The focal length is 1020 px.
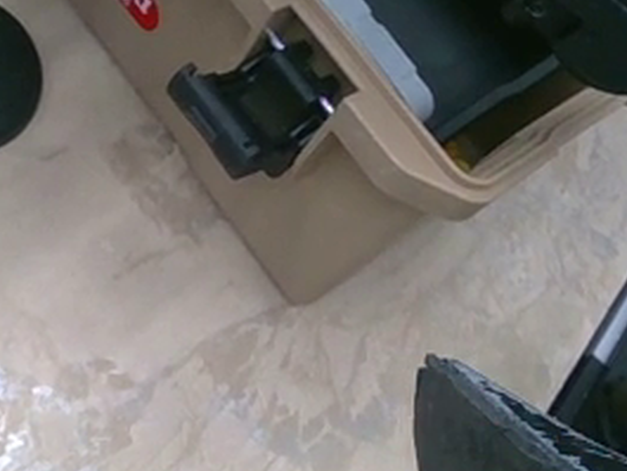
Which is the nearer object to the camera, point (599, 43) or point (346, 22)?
point (599, 43)

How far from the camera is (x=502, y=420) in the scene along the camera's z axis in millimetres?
117

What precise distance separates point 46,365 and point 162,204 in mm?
123

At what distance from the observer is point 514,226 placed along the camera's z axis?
701mm

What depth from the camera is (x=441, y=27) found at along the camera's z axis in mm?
637

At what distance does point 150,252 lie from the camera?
56.4cm

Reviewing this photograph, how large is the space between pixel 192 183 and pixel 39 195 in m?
0.10

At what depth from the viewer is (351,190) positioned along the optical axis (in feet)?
1.62

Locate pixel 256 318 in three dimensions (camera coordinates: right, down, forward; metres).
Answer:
(-0.034, 0.046, 0.576)

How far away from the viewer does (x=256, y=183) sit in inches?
21.67

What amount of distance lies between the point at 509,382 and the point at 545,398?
25mm

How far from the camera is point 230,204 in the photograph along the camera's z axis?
0.58m

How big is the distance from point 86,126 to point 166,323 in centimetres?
12.8

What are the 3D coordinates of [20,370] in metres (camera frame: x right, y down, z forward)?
(-0.148, 0.068, 0.497)

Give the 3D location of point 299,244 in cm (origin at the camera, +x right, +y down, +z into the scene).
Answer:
(-1.0, 0.5, 54.9)

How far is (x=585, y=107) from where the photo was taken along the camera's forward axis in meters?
0.51

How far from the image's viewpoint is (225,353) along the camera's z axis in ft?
1.83

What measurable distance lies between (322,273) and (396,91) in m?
0.14

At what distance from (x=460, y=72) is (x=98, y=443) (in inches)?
12.09
